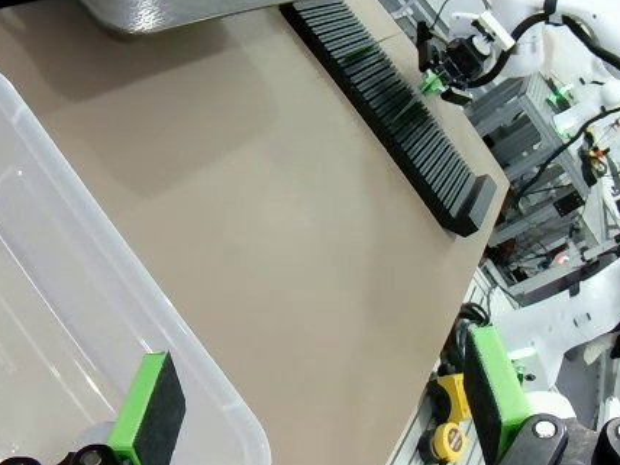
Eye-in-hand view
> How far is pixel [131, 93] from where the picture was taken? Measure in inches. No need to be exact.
19 inches
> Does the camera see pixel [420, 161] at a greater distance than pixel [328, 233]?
yes
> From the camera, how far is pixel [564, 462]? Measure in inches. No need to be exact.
4 inches
